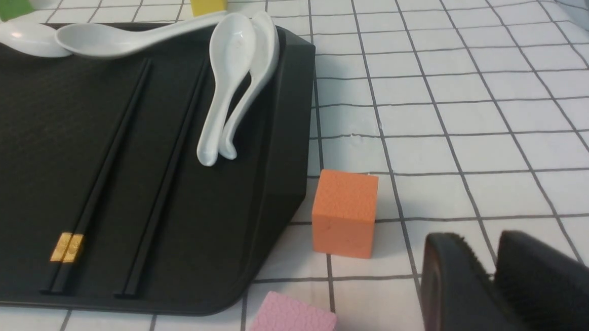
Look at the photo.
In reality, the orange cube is 3 cm wide.
